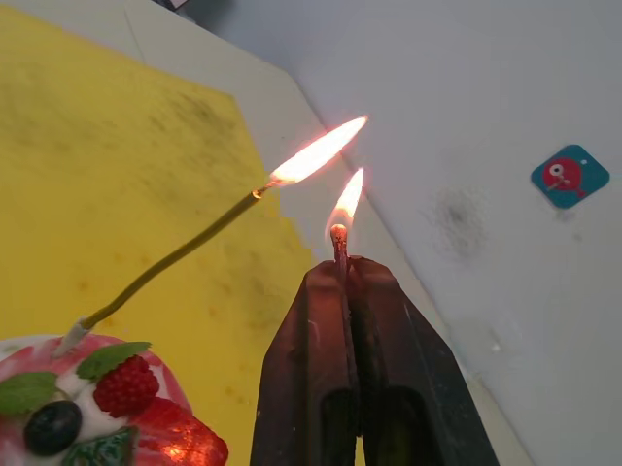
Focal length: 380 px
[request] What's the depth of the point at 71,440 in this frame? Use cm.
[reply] Approximately 11.2 centimetres.
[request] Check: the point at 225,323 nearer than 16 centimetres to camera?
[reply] No.
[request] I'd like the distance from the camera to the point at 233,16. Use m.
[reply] Approximately 0.934 metres.
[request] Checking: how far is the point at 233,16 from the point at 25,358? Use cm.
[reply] Approximately 99.8 centimetres.
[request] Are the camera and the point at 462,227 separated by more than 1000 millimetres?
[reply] No.
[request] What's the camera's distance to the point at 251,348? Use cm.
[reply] Approximately 27.9 centimetres.
